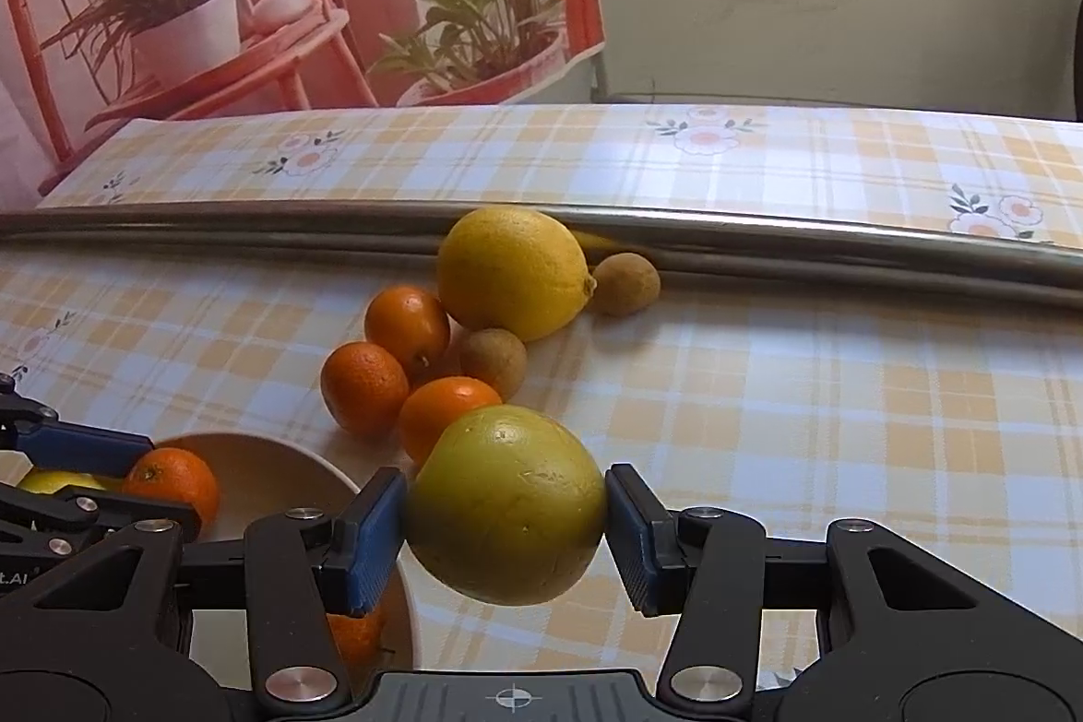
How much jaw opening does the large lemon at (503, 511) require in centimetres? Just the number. 3.6
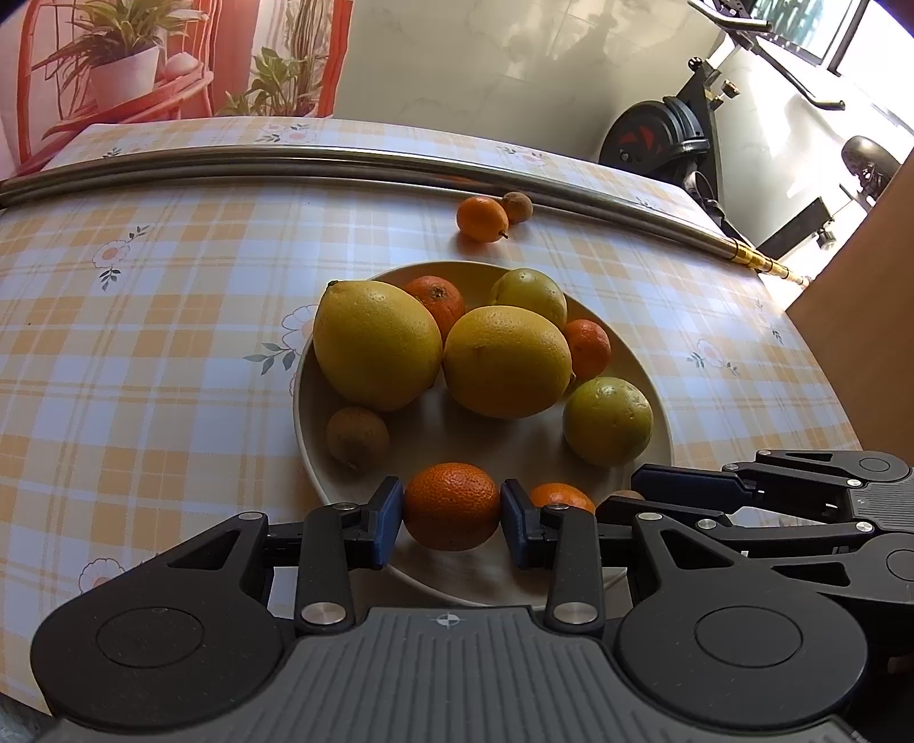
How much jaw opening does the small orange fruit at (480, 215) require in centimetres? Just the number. 3.8
